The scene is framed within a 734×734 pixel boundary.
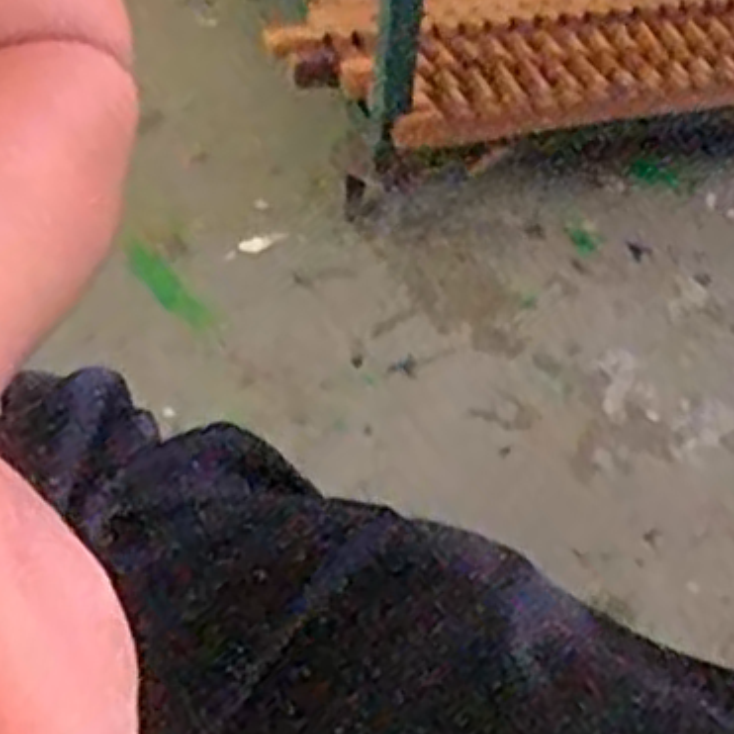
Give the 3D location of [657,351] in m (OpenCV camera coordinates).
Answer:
(0.245, -0.013, 1.020)

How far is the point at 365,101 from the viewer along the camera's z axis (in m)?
1.04

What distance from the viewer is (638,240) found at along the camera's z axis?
3.618ft

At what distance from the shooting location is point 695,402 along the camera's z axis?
0.98 meters

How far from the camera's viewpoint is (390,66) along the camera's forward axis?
995mm

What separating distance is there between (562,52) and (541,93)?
0.205 ft

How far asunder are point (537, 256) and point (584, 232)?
0.189ft

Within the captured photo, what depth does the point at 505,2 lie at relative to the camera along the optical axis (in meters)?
1.14

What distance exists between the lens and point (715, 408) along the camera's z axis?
980 millimetres

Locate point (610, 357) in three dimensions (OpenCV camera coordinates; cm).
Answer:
(20.4, -0.9, 101.8)

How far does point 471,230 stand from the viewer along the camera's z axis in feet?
3.63

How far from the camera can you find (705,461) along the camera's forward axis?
0.95m

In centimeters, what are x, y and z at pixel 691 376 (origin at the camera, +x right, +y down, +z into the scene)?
(26.7, 0.8, 99.9)

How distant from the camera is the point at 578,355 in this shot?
1023 mm
